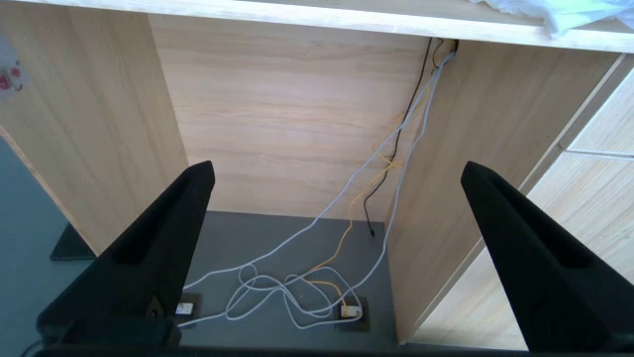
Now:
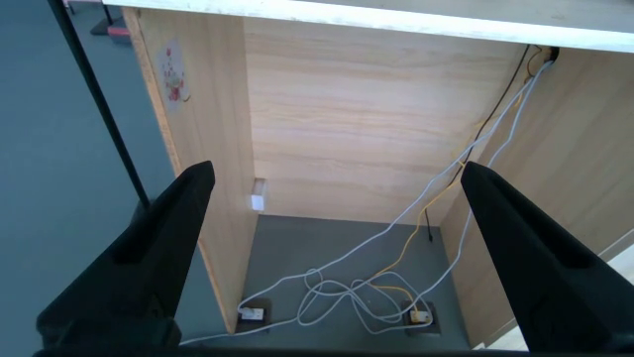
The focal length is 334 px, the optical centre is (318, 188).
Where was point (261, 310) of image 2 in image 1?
[190, 305]
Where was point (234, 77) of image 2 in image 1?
[133, 70]
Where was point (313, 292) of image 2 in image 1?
[245, 286]
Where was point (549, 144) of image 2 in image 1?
[450, 135]
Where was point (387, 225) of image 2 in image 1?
[331, 221]
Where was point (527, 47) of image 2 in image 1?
[430, 39]
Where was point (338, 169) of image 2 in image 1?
[271, 163]
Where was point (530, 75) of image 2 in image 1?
[435, 67]
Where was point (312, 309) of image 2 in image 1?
[242, 304]
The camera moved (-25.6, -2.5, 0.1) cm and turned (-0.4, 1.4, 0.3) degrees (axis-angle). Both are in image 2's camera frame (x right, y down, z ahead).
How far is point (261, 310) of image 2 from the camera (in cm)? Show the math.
Same point in image 1: (190, 305)
Lens distortion: small
With the camera's turn undone = (190, 305) rotated by (0.4, -1.4, -0.3) degrees = (181, 304)
Parallax in x = 181 - 261 = -80 px
Pixels from centre = 181 - 318 = -137 px
Depth = (focal length × move right - pixels from centre × move ahead) / parallax = (334 × (-25.6) - (-137) × 0.1) / (-80) = (-8550.4 - (-13.7)) / (-80) = -8536.7 / (-80) = 106.7 cm
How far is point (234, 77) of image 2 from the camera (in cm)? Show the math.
Same point in image 1: (133, 70)
Lens distortion: small
With the camera's turn undone = (133, 70) rotated by (0.4, -1.4, -0.3) degrees = (121, 67)
Parallax in x = 121 - 234 = -113 px
Pixels from centre = 121 - 318 = -197 px
Depth = (focal length × move right - pixels from centre × move ahead) / parallax = (334 × (-25.6) - (-197) × 0.1) / (-113) = (-8550.4 - (-19.7)) / (-113) = -8530.7 / (-113) = 75.5 cm
